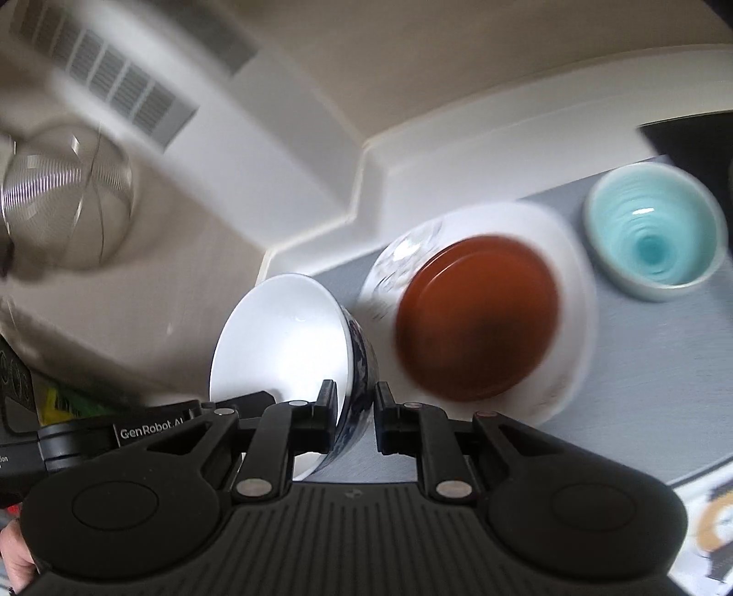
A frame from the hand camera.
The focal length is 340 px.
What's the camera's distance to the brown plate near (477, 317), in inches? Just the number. 10.9
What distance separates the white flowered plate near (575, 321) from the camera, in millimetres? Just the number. 206
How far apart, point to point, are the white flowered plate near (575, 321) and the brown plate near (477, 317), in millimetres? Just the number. 89
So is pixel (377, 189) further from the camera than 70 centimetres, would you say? No
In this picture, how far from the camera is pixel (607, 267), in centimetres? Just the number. 19.9
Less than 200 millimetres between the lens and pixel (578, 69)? No
